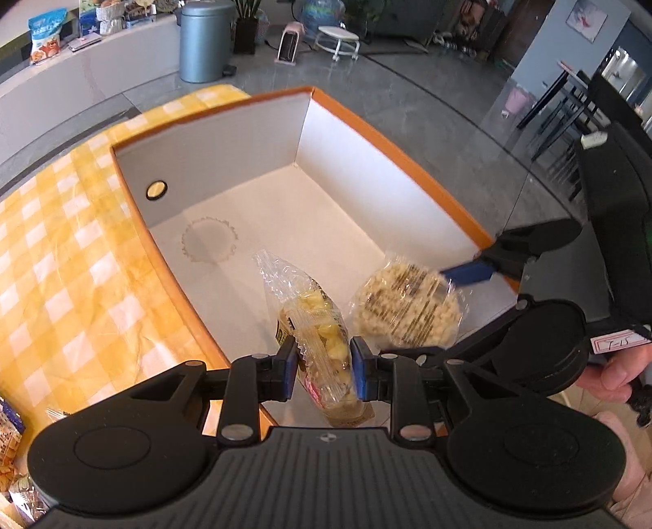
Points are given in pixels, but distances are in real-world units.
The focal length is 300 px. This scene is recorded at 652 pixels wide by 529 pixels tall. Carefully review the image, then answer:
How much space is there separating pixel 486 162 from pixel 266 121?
1.431m

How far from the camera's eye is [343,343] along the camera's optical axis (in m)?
0.130

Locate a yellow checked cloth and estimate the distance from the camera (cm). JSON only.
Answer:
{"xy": [65, 260], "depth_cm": 21.6}

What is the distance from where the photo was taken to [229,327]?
0.772 ft

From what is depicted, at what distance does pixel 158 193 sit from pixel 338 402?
0.233m

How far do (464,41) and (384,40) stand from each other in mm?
1996

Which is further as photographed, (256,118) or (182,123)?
(256,118)

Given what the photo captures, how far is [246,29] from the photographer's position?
3.961 feet

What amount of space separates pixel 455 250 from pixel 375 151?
0.118 m

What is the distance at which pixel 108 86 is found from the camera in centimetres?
87.8

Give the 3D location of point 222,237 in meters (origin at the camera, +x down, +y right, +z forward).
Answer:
(-0.033, -0.099, 0.274)

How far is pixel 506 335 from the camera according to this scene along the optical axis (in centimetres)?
11.9

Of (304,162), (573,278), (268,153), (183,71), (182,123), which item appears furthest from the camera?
(183,71)

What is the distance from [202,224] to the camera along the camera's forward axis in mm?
276

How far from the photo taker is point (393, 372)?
0.092m

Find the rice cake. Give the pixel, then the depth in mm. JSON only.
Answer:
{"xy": [407, 305], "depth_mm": 201}

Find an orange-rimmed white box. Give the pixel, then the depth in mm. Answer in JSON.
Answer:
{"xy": [410, 165], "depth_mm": 249}

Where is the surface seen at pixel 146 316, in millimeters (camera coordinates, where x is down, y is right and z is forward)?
(36, -149, 218)

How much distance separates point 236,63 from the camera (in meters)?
1.260

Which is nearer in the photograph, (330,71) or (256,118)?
(256,118)
